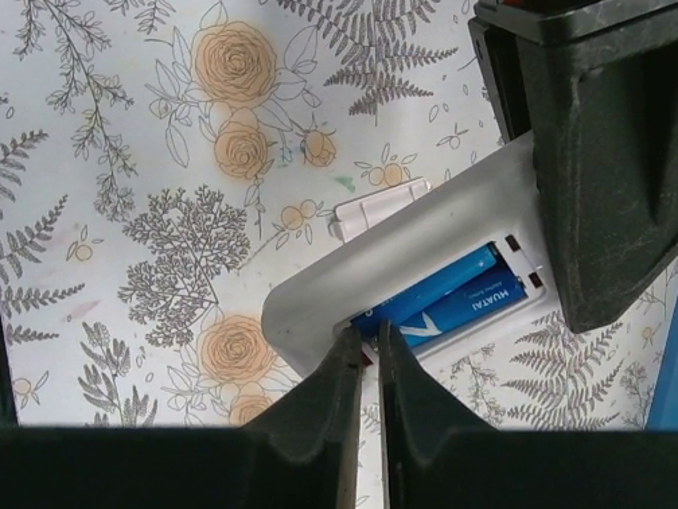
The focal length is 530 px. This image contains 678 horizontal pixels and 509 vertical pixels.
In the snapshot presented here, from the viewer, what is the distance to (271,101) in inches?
10.63

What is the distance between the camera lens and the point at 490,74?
5.45 inches

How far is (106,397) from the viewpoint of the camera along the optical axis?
0.910ft

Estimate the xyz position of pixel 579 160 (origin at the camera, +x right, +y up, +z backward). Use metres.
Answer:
(0.047, 0.019, -0.102)

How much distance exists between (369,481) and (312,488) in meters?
0.294

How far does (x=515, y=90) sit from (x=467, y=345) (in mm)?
70

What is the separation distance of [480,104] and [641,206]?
0.200 m

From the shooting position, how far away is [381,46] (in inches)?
10.97

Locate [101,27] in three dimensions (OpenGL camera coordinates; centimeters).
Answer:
(-10.6, 10.1, -24.5)

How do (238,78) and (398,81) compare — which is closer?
(238,78)

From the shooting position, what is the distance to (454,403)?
88 millimetres

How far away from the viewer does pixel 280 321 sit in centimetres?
15.1

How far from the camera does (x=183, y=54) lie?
25.6 cm

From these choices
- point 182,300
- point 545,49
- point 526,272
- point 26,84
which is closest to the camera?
point 545,49

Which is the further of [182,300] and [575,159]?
[182,300]

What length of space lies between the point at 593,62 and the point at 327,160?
0.207 m

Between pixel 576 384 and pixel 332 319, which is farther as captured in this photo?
pixel 576 384

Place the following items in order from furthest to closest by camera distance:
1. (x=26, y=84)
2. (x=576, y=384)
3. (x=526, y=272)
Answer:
(x=576, y=384) > (x=26, y=84) > (x=526, y=272)

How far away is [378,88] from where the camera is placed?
0.928 ft

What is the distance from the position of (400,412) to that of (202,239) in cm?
20.7

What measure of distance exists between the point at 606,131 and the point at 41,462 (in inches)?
4.17

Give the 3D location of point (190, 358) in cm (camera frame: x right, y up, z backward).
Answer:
(-7.9, -5.6, -28.5)

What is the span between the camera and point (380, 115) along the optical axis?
28.6cm
